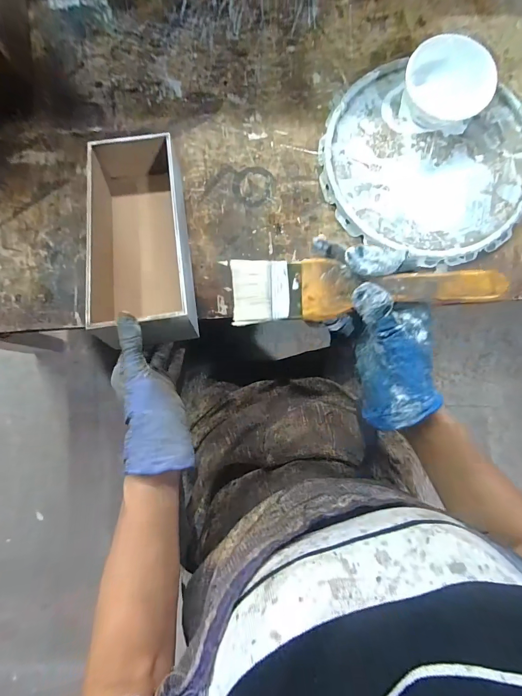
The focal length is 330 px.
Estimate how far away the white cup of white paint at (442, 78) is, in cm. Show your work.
Edges: (448, 33), (448, 135)
True size parallel to the image plane ~ 13.9 cm
Size in pixels = 135 - 33 = 102 px
Distance from the camera = focal length * true size / size in pixels = 330 * 13.9 / 102 = 45.0 cm
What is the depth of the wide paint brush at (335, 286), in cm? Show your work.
Edges: (232, 293), (509, 286)
True size parallel to the image plane ~ 22.6 cm
Size in pixels = sqrt((509 - 232)**2 + (293 - 286)**2) = 277 px
Distance from the camera = focal length * true size / size in pixels = 330 * 22.6 / 277 = 26.9 cm
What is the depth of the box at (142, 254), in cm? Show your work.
Edges: (126, 137), (147, 346)
True size parallel to the image plane ~ 25.9 cm
Size in pixels = sqrt((147 - 126)**2 + (346 - 137)**2) = 210 px
Distance from the camera = focal length * true size / size in pixels = 330 * 25.9 / 210 = 40.7 cm
